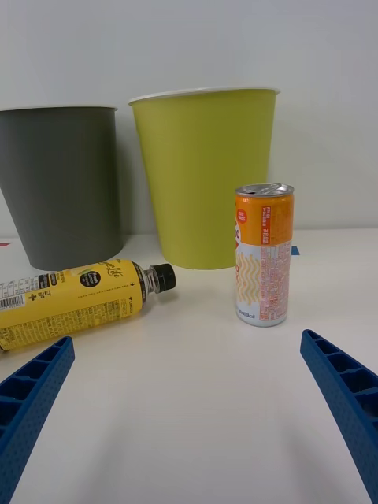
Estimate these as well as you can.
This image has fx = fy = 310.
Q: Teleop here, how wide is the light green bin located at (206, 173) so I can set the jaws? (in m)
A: 0.169 meters wide.
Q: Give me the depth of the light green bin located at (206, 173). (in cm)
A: Roughly 39.3 centimeters.
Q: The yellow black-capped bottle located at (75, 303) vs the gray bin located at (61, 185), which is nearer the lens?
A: Should be the yellow black-capped bottle.
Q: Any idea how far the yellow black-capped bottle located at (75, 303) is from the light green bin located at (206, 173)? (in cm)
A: I'd say 22.2 centimeters.
